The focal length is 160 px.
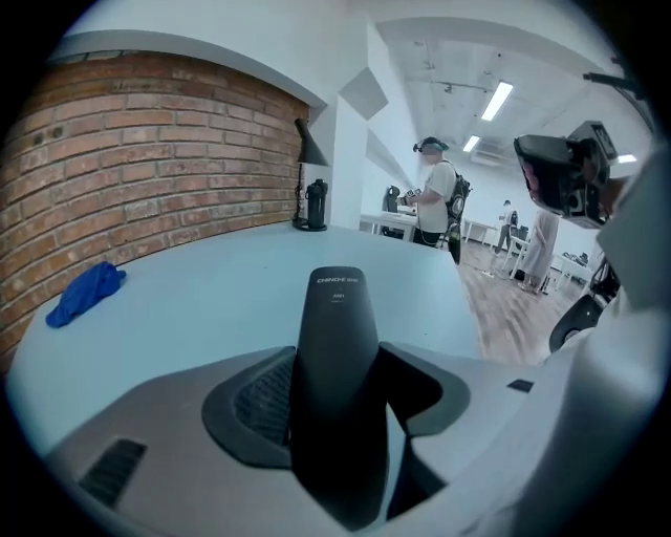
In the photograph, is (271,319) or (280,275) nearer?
(271,319)

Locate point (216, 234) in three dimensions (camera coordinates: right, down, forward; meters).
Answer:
(-0.468, -0.130, 0.530)

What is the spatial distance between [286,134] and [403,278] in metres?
0.854

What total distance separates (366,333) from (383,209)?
2737mm

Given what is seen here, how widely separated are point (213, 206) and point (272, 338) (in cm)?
59.0

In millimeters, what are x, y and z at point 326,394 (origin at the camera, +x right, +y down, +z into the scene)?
(-6, 79, 82)

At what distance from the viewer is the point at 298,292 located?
0.261m

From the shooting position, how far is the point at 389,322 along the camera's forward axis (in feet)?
0.687

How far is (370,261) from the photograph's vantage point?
40.6 cm

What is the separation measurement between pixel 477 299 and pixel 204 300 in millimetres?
2499

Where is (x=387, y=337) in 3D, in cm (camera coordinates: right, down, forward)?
(6.5, 8.8, 18.4)

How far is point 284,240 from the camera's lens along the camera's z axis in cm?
51.8

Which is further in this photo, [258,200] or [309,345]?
[258,200]

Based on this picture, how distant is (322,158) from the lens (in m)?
0.578

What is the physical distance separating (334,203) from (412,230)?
0.844 m

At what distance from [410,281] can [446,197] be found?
4.926ft

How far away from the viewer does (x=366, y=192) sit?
1.788m

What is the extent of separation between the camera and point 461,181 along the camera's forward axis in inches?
47.67

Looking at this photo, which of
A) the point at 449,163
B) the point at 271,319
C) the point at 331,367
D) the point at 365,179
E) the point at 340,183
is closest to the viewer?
the point at 331,367

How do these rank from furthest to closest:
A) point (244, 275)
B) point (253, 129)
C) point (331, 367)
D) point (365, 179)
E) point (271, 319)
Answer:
point (365, 179)
point (253, 129)
point (244, 275)
point (271, 319)
point (331, 367)

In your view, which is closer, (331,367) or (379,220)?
(331,367)

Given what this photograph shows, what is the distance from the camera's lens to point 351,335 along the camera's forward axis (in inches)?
3.90

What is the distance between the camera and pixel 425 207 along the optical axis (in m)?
1.429
